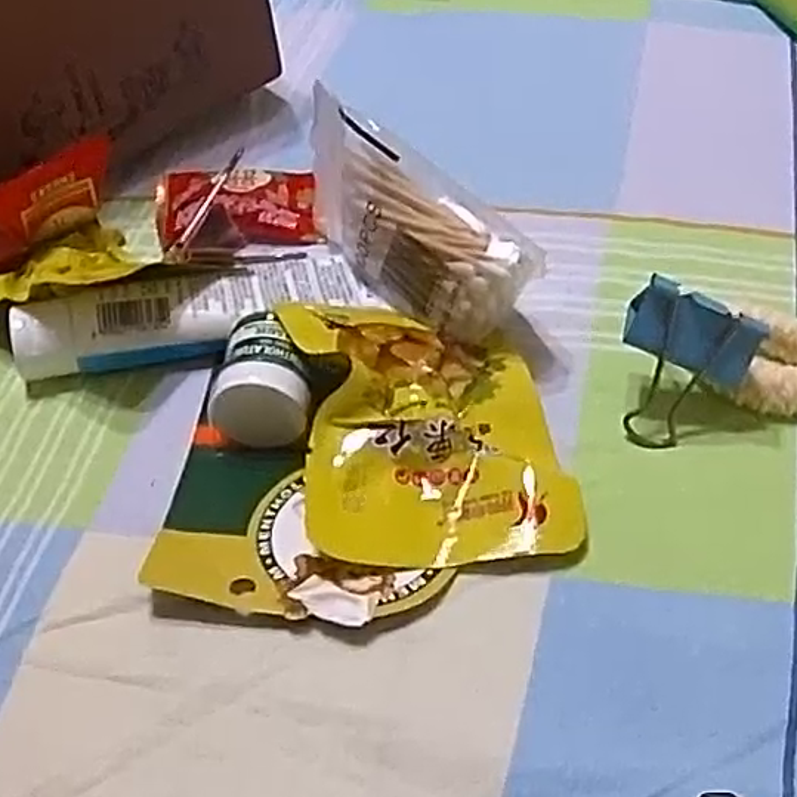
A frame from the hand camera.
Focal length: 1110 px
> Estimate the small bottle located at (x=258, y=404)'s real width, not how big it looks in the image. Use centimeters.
roughly 3.0 centimeters
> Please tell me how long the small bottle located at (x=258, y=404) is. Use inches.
roughly 1.7 inches
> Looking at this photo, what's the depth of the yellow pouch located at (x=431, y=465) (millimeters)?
roughly 328 millimeters
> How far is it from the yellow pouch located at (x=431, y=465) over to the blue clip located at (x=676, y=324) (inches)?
roughly 3.4 inches
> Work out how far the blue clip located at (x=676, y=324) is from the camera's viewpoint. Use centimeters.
roughly 32.0 centimeters
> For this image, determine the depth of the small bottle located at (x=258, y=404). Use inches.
roughly 13.4 inches
